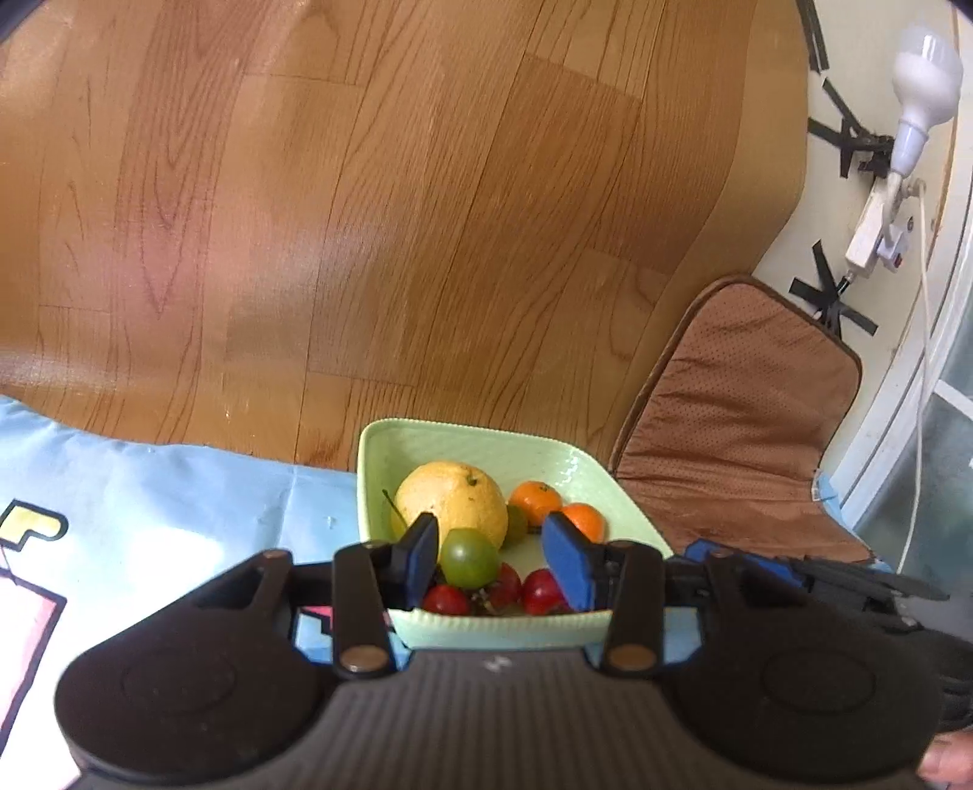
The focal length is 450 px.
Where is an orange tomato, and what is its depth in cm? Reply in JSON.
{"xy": [535, 498], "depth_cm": 30.6}
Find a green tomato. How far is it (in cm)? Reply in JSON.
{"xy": [467, 555], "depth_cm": 20.8}
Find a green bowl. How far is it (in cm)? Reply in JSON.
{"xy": [393, 448], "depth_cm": 30.0}
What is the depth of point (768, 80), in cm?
25.8
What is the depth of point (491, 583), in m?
0.217
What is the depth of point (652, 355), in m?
0.393
